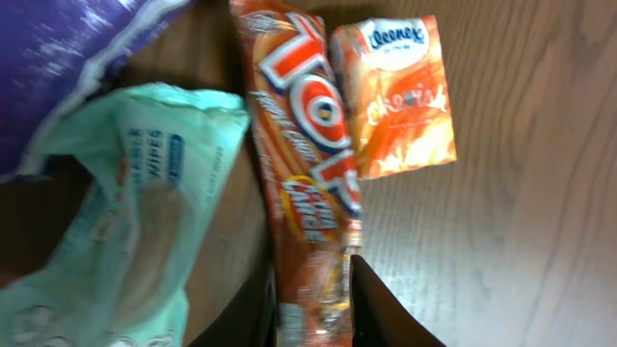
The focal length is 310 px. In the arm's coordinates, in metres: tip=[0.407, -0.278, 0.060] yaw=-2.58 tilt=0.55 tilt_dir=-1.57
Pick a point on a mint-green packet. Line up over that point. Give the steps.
Mint-green packet: pixel (152, 136)
Going straight down, the gripper lands at: (265, 245)
Error right in the picture ≈ -0.048 m
Error up in the picture ≈ 0.046 m
Picture right, in the arm's axes = (cos(yaw), sin(yaw)) = (cos(-2.58), sin(-2.58)) = (-0.846, -0.533)
Picture up, in the arm's axes = (-sin(yaw), cos(yaw)) = (0.533, -0.846)
Move = error right × picture right + error up × picture up = -0.048 × (-0.846, -0.533) + 0.046 × (0.533, -0.846) = (0.065, -0.013) m
New position = tip + move = (0.407, -0.278) + (0.065, -0.013) = (0.472, -0.291) m
Distance to move = √(0.065² + (-0.013)²) = 0.066 m
Lined up before the move (within 0.02 m)? 0.066 ≥ 0.02, so no
